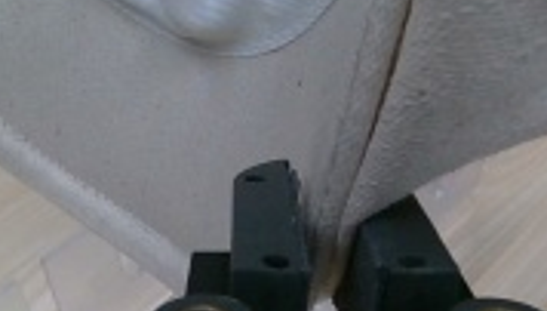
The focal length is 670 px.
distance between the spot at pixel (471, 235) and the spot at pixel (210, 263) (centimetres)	23.2
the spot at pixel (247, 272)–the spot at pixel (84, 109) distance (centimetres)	11.4
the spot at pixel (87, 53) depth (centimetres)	18.5
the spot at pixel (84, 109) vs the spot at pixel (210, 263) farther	spot at pixel (84, 109)
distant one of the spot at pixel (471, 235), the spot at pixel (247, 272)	spot at pixel (471, 235)
